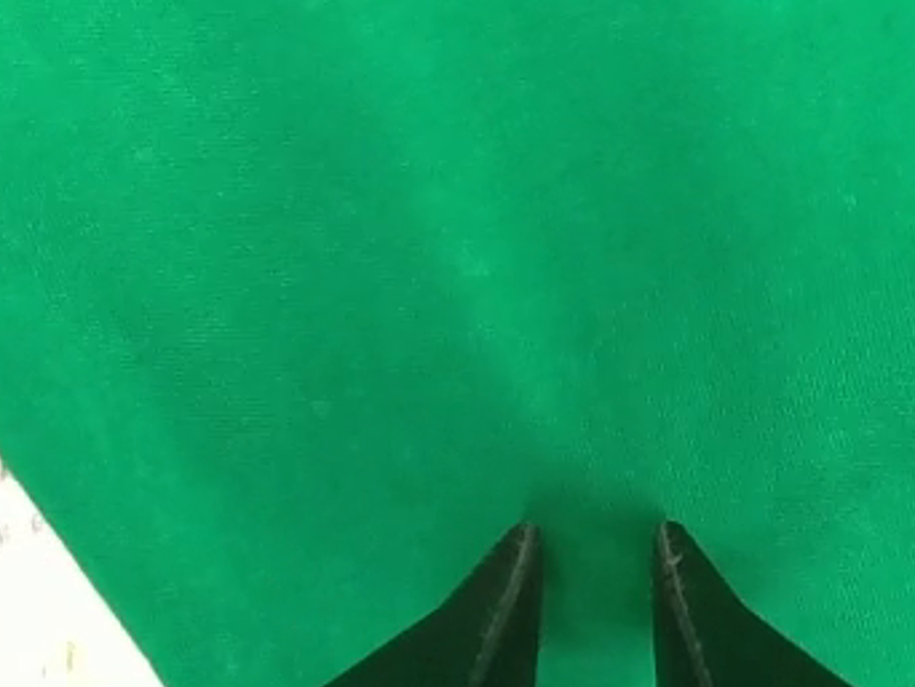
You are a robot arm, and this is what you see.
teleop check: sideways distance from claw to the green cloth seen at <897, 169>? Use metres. Right 0.038 m
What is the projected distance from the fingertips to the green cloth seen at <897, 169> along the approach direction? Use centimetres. Roughly 2.5 cm
